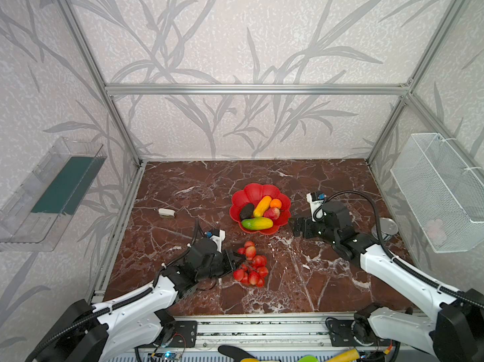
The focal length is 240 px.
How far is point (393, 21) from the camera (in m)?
0.810
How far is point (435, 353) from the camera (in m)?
0.453
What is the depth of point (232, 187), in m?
1.129
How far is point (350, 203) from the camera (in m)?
1.078
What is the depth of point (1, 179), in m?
0.578
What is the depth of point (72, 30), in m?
0.781
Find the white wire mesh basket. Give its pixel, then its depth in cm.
(447, 213), 79.2 cm
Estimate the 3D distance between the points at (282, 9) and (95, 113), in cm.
76.9
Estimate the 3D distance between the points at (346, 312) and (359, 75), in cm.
86.6
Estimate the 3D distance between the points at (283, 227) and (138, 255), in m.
0.574
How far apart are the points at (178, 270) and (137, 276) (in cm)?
32.6
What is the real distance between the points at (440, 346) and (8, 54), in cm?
111.1
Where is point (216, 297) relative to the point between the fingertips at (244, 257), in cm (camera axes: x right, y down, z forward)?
-9.3, 14.0, 1.1
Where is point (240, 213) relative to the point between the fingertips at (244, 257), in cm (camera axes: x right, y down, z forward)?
-1.4, -12.3, 16.7
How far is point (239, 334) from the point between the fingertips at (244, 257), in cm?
23.5
